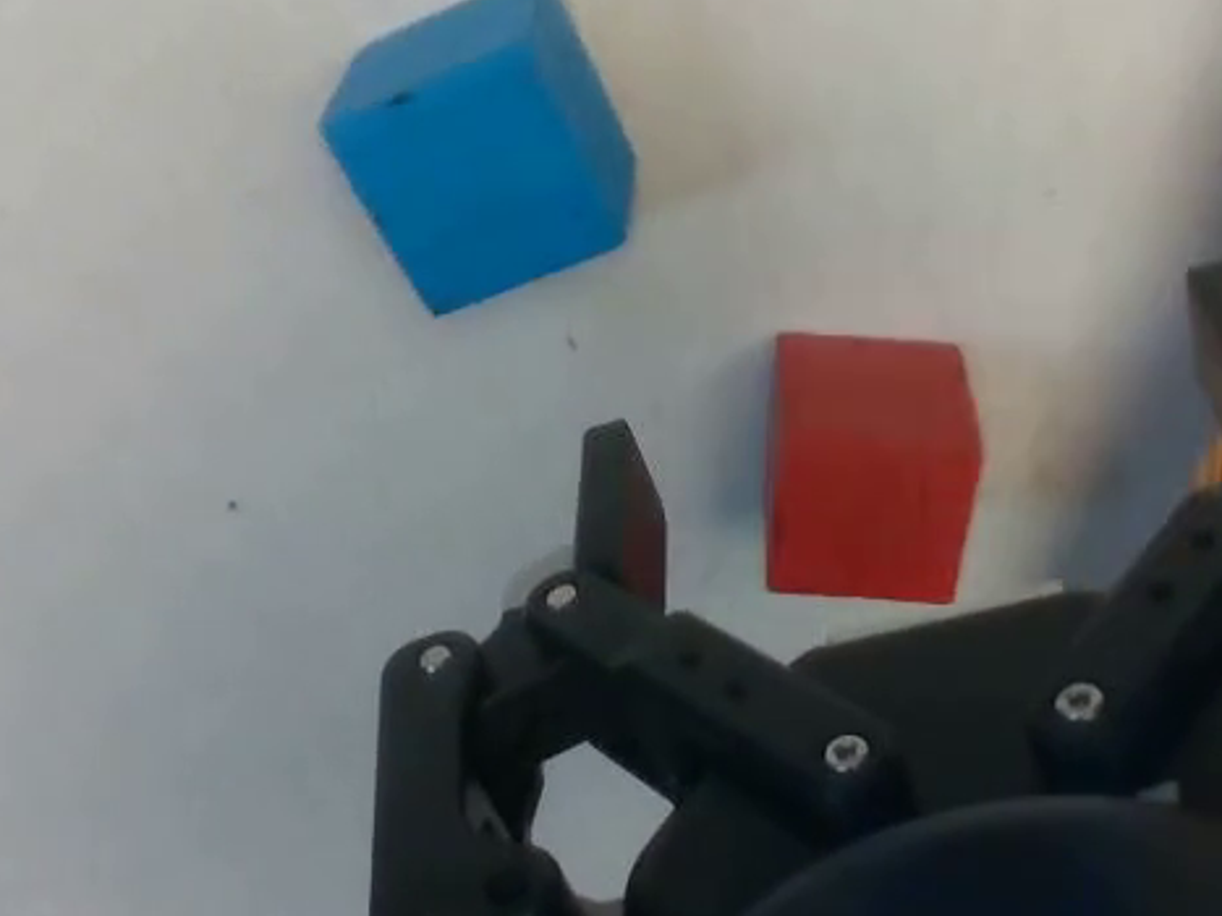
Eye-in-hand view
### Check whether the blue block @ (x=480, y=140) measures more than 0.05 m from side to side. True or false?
True

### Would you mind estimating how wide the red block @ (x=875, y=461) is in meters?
0.051 m

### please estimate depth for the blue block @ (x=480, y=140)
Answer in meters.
0.334 m

